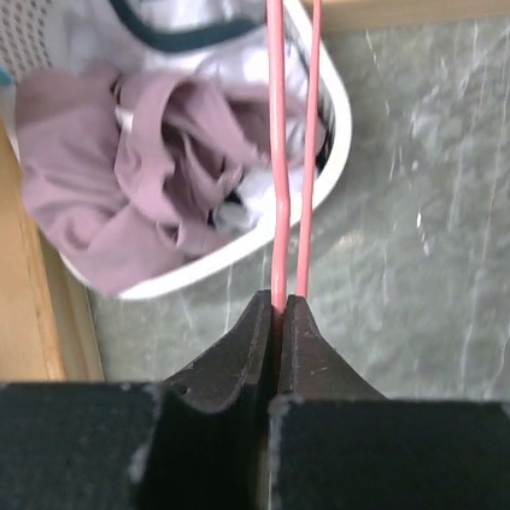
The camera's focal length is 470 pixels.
[INFO] the cloth seen at x=124, y=198 measured width: 149 mm
[INFO] the cloth seen at x=124, y=198 distance from lens: 325 mm
